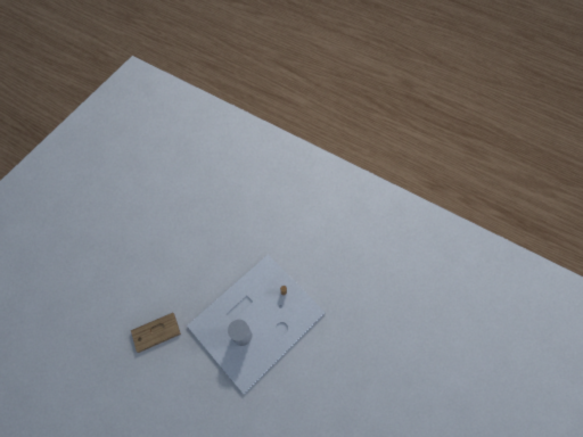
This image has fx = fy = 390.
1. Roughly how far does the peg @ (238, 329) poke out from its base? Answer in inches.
3 inches
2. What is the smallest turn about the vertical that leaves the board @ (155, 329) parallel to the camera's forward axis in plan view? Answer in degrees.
65°
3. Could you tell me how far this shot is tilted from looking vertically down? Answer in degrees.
25°
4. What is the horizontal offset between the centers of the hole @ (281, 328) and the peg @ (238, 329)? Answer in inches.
3 inches
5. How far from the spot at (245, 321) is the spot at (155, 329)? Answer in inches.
7 inches
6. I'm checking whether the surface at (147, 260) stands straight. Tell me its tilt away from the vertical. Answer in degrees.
90°
